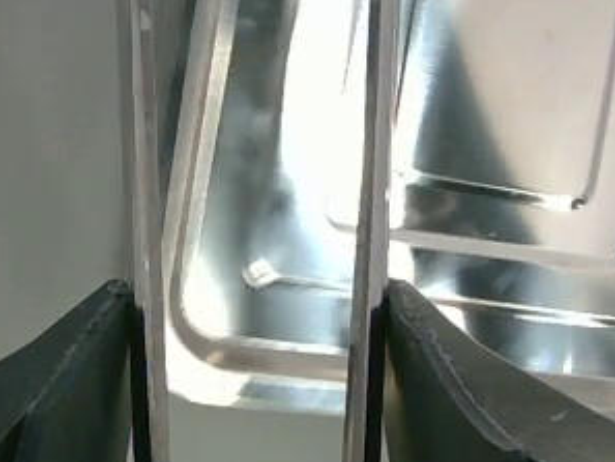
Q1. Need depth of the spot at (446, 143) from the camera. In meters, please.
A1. 0.305

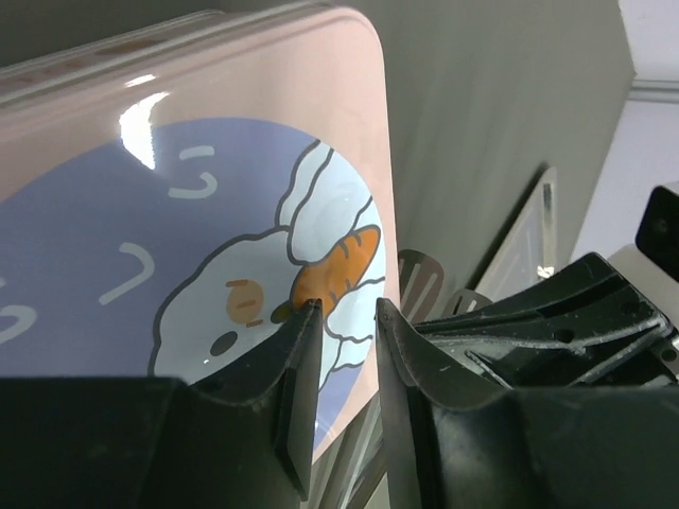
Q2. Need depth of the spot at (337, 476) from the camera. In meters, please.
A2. 0.356

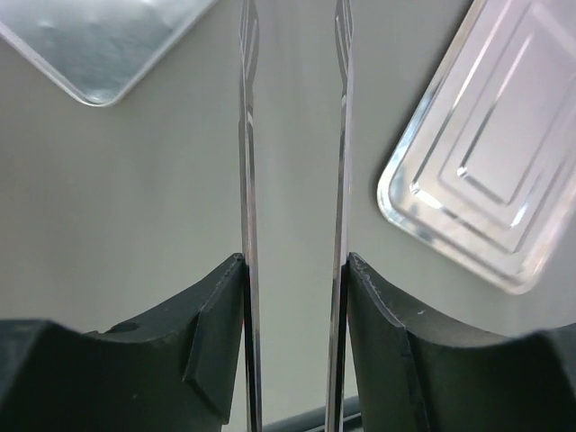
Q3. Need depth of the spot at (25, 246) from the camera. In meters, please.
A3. 0.270

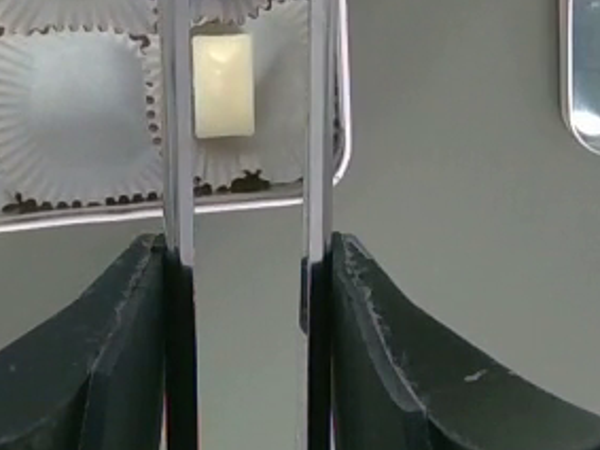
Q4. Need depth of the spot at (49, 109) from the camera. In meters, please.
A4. 0.274

